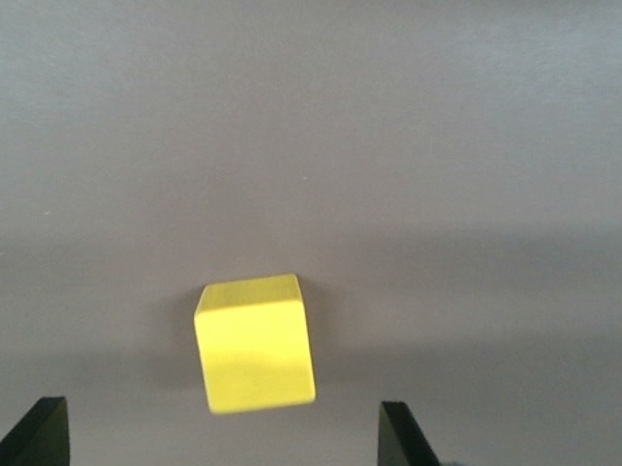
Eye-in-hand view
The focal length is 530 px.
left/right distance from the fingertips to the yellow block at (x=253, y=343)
0.3 inches to the right.
